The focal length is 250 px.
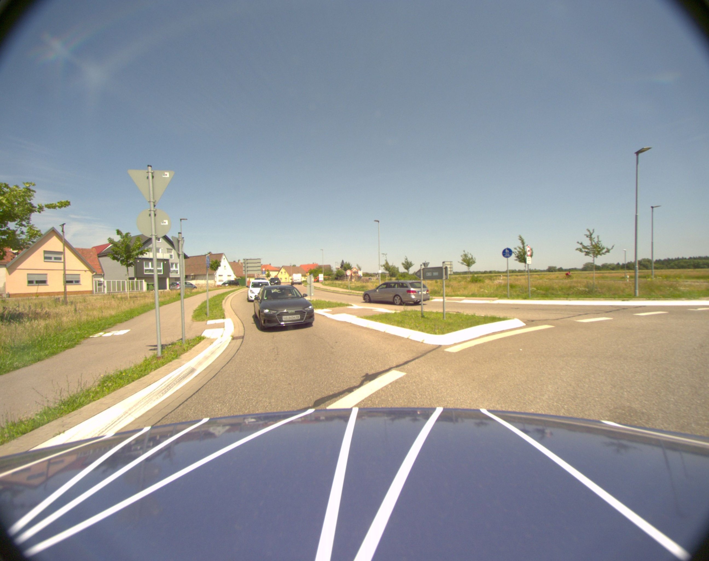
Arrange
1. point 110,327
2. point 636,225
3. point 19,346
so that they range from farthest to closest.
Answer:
point 636,225
point 110,327
point 19,346

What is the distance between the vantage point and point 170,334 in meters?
8.69

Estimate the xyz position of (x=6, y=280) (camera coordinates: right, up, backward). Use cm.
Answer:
(-3663, 33, -2614)

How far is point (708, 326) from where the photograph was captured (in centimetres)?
694

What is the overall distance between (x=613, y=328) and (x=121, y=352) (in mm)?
13635

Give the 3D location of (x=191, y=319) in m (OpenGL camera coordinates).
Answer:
(-7.84, -1.74, -11.88)

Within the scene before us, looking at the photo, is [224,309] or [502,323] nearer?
[502,323]

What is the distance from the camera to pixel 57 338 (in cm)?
809

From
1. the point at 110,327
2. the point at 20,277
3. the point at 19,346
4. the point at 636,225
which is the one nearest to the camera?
the point at 19,346

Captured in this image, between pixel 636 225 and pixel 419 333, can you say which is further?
pixel 636 225

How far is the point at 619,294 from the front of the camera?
50.2ft

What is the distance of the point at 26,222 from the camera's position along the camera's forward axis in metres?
8.70

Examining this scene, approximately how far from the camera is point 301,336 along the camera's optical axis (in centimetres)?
770

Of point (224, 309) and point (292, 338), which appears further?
point (224, 309)

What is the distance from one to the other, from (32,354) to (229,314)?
21.7 feet

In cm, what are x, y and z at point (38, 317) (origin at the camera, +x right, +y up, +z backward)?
(-1277, -137, -1003)

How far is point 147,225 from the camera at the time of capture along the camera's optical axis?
4.82 m

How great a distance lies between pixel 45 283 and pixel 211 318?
34.8 meters

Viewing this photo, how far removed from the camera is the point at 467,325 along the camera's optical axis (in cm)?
742

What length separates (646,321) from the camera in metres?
7.83

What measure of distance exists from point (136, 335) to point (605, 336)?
14.4 m

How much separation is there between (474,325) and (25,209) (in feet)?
55.6

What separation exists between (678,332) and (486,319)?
448 centimetres
